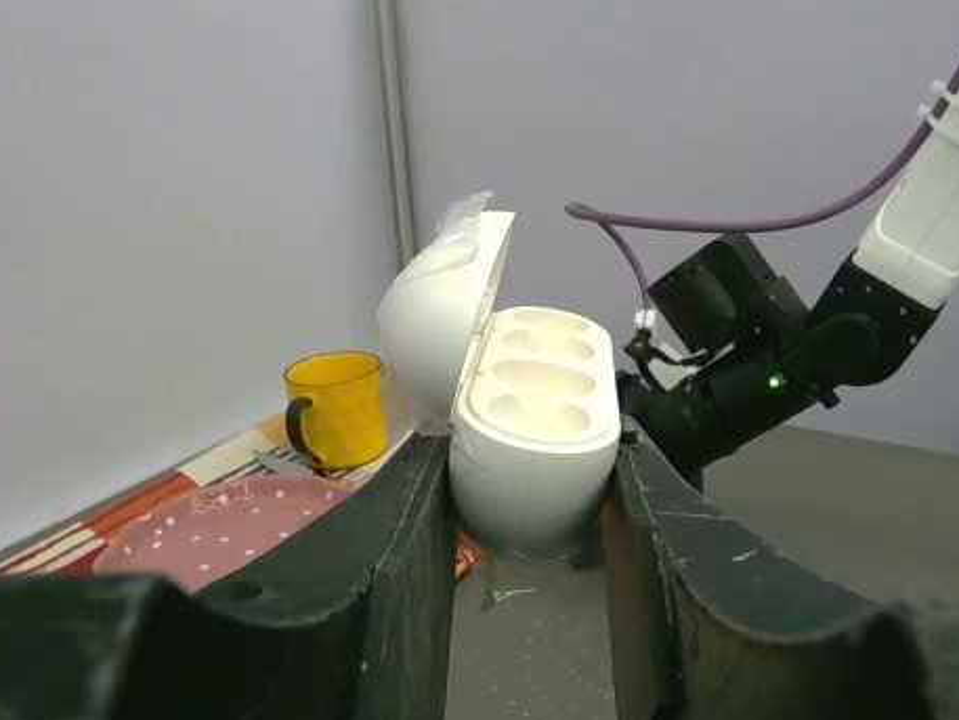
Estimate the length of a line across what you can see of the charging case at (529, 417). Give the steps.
Real size: about 5.2 cm
Endpoints: (440, 240), (585, 529)
Apparent size = sqrt((585 - 440)^2 + (529 - 240)^2) = 323 px
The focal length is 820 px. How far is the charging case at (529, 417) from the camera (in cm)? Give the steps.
Depth = focal length * real size / apparent size = 820 * 5.2 / 323 = 13.2 cm
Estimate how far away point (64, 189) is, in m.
0.69
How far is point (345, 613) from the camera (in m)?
0.06
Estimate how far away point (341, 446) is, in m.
0.73
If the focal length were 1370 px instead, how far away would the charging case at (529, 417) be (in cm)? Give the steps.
Depth = focal length * real size / apparent size = 1370 * 5.2 / 323 = 22.1 cm
